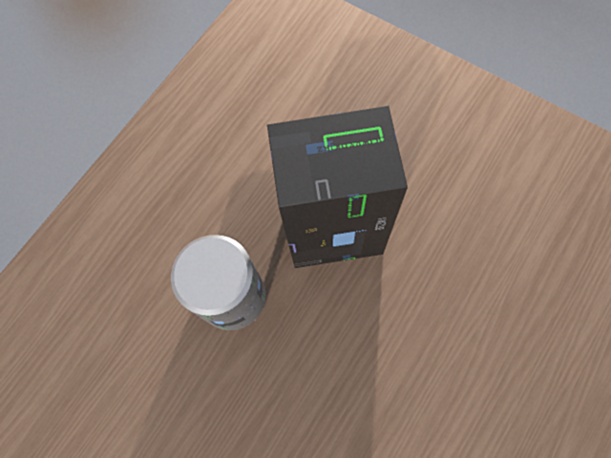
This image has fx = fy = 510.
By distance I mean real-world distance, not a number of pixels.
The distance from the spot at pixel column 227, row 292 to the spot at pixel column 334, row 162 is 15.1 centimetres.
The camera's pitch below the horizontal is 71°.
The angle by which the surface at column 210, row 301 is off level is 0°.
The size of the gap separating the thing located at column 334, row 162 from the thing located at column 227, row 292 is 3.8 centimetres.
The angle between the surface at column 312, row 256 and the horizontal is 90°.
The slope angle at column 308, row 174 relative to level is 0°.
